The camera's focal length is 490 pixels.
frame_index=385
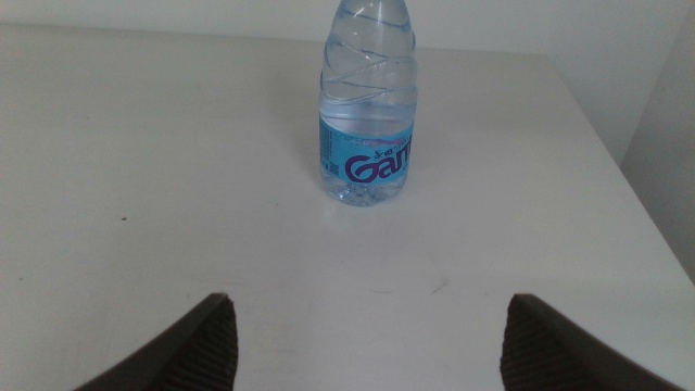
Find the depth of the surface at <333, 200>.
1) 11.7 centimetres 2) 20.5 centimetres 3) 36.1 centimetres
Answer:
3
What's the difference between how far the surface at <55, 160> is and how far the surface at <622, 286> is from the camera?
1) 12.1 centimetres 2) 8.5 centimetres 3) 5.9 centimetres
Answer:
2
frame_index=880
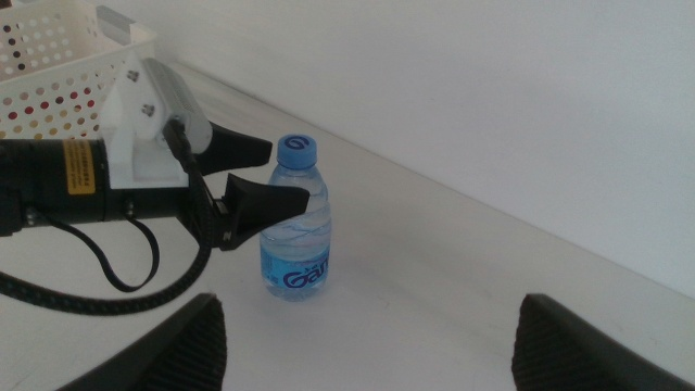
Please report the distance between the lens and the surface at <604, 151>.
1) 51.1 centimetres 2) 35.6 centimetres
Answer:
1
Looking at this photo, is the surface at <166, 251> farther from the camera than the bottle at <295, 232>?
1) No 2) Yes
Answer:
2
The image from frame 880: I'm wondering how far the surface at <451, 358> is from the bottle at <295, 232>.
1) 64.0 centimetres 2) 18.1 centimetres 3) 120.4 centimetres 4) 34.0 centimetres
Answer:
2
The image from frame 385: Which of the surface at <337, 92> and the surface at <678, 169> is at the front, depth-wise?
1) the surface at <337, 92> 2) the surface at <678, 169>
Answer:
1
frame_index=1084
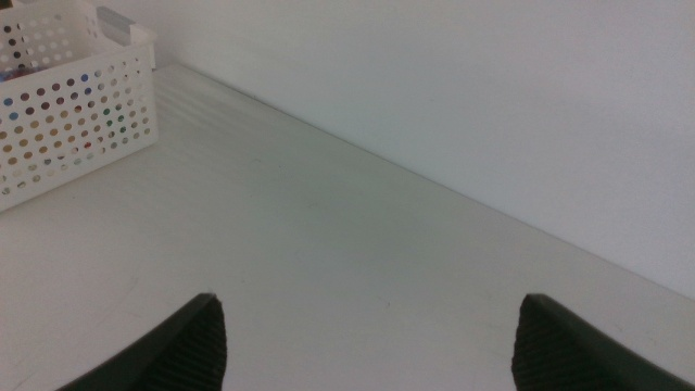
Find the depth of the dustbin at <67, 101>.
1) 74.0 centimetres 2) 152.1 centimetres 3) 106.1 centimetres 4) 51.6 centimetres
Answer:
4
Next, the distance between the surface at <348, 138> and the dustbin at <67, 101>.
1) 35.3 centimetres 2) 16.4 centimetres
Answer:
1
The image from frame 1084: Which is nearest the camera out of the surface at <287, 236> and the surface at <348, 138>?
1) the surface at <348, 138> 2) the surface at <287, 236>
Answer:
2
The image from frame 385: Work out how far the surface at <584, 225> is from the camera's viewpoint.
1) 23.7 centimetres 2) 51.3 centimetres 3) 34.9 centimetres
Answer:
3
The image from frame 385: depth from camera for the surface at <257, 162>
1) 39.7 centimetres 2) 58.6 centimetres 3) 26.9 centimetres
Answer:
1
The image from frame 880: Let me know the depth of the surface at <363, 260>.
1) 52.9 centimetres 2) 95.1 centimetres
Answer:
1
